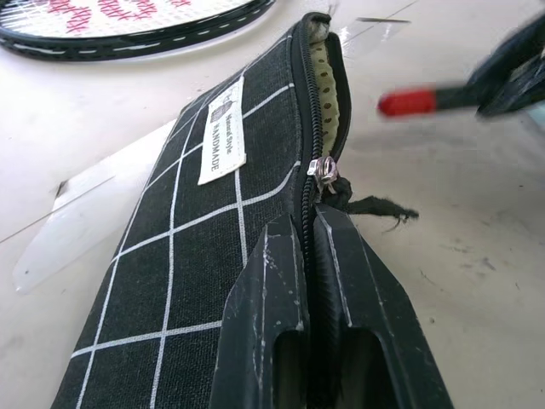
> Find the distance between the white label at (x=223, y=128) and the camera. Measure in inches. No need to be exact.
approx. 6in
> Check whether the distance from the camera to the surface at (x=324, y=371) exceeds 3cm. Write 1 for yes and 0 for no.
1
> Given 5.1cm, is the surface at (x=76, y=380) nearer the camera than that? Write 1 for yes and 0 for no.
0
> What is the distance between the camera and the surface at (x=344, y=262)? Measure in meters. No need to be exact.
approx. 0.07m
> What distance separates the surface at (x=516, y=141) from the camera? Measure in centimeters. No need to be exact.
approx. 24cm
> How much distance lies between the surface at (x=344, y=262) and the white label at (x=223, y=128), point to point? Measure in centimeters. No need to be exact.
approx. 11cm
